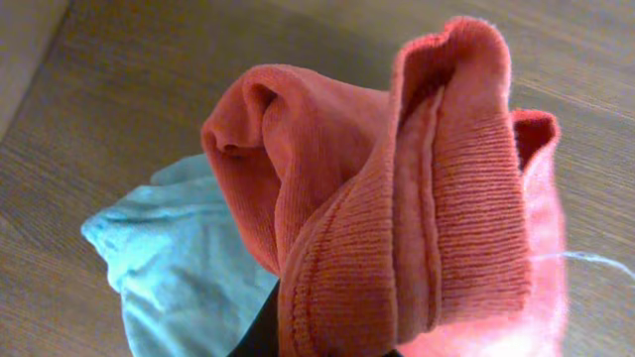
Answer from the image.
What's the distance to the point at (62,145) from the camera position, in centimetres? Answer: It's 28.3 cm away.
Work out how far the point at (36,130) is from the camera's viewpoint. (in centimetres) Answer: 28.6 cm from the camera.
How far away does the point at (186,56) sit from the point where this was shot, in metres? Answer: About 0.292 m from the camera.
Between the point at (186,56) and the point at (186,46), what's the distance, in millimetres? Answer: Somewhere around 10 mm.
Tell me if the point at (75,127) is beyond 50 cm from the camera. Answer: no
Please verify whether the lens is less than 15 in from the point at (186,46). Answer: yes
